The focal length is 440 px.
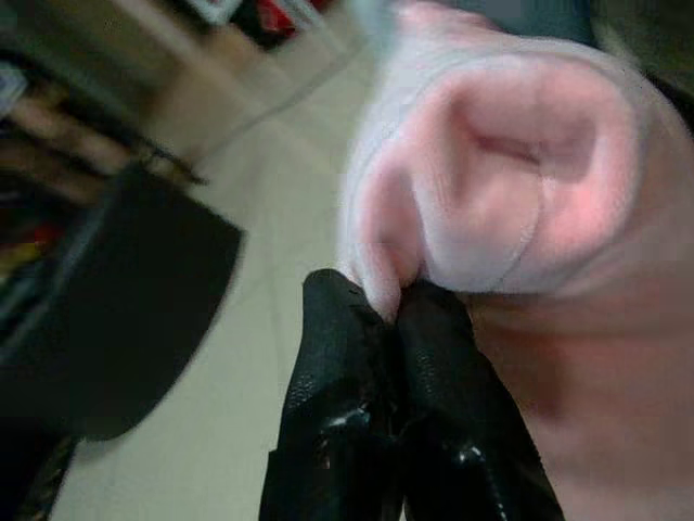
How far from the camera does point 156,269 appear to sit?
92.2cm

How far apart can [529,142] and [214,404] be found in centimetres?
85.9

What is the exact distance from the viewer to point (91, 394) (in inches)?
35.80

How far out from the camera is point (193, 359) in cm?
95.3

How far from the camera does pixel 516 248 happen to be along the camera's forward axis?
7.0 cm

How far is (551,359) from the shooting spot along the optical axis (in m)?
0.09

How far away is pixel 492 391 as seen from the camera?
60 mm

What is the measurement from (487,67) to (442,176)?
17 mm

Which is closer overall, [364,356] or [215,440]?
[364,356]

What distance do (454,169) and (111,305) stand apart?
3.139ft

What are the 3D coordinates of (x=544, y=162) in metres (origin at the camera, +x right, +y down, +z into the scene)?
(0.031, -0.015, 0.068)

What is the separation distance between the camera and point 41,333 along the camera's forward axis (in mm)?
850

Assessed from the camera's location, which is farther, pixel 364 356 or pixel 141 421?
pixel 141 421

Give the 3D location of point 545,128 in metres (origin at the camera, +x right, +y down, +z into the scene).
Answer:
(0.033, -0.021, 0.073)

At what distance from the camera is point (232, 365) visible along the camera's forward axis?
84.4 centimetres

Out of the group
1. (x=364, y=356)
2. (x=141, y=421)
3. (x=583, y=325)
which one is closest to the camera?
(x=364, y=356)

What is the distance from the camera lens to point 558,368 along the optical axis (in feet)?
0.30

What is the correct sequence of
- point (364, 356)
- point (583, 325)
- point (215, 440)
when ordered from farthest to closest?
point (215, 440), point (583, 325), point (364, 356)

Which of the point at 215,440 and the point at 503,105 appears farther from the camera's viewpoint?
the point at 215,440

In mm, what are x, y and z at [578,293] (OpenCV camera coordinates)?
(42, 6, 80)

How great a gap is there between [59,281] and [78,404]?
26.3cm

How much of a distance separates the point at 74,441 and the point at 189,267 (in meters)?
0.58
